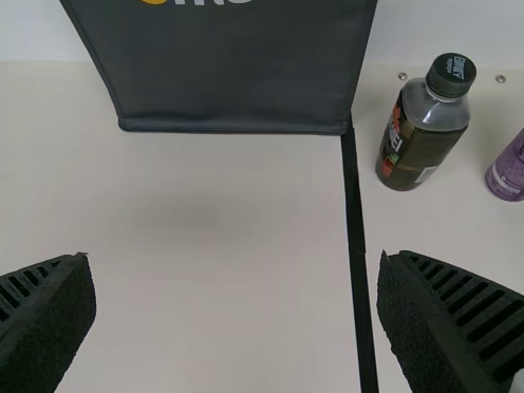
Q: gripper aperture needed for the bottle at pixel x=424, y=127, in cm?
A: About 7.2 cm.
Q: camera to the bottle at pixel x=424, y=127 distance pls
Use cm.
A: About 40.5 cm.
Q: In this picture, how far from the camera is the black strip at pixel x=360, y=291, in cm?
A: About 45.6 cm.
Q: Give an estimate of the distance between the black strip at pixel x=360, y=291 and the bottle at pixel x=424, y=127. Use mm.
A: About 182 mm.
